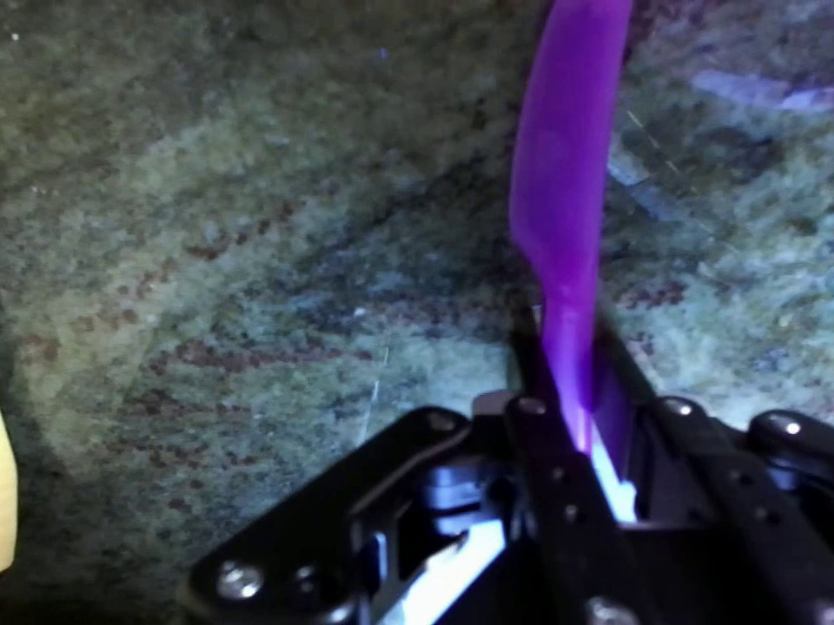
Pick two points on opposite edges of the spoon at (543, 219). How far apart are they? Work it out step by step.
Real size ≈ 2.1 cm
Opposite edges: (509, 217), (600, 225)
Apparent size = √((600 - 509)² + (225 - 217)²) = 91 px
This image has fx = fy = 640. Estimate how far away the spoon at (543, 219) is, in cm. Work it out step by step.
Depth = focal length · real size / apparent size = 640 · 2.1 / 91 = 14.8 cm
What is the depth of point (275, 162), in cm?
15.3
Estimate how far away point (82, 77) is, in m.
0.147
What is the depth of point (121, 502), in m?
0.191
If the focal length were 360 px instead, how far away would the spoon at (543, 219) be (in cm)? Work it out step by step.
Depth = focal length · real size / apparent size = 360 · 2.1 / 91 = 8.3 cm
